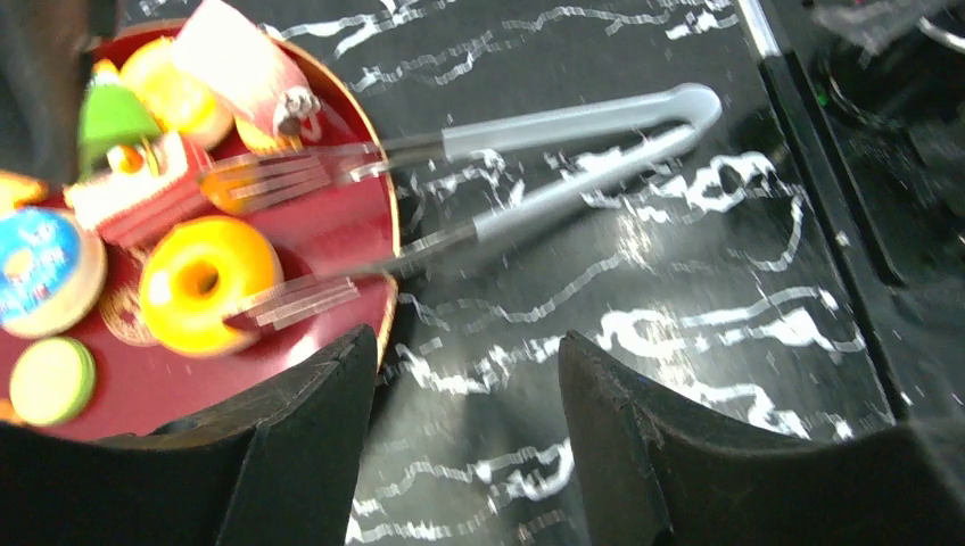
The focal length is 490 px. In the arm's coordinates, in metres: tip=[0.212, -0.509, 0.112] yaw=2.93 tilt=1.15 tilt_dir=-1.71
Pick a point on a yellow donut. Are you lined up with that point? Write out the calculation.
Yellow donut: at (212, 264)
Going straight down, the gripper lands at: (496, 364)
Gap right in the image ≈ -0.133 m
Gap up in the image ≈ 0.045 m
Image right, in the arm's axes = (cos(yaw), sin(yaw)) = (cos(2.93), sin(2.93)) = (-0.978, 0.210)
Image up, in the arm's axes = (-sin(yaw), cos(yaw)) = (-0.210, -0.978)
Move = gap right × image right + gap up × image up = -0.133 × (-0.978, 0.210) + 0.045 × (-0.210, -0.978) = (0.121, -0.072) m
New position = tip + move = (0.212, -0.509) + (0.121, -0.072) = (0.333, -0.581) m
Distance to move = √(0.121² + (-0.072)²) = 0.141 m
Lined up (within 0.02 m)? 0.141 ≥ 0.02, so no
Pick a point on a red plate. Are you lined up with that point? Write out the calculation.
Red plate: at (332, 228)
Going straight down, the gripper lands at: (496, 364)
Gap right in the image ≈ -0.087 m
Gap up in the image ≈ 0.072 m
Image right, in the arm's axes = (cos(yaw), sin(yaw)) = (cos(2.93), sin(2.93)) = (-0.978, 0.210)
Image up, in the arm's axes = (-sin(yaw), cos(yaw)) = (-0.210, -0.978)
Move = gap right × image right + gap up × image up = -0.087 × (-0.978, 0.210) + 0.072 × (-0.210, -0.978) = (0.070, -0.089) m
New position = tip + move = (0.212, -0.509) + (0.070, -0.089) = (0.282, -0.598) m
Distance to move = √(0.070² + (-0.089)²) = 0.113 m
Lined up (within 0.02 m)? 0.113 ≥ 0.02, so no
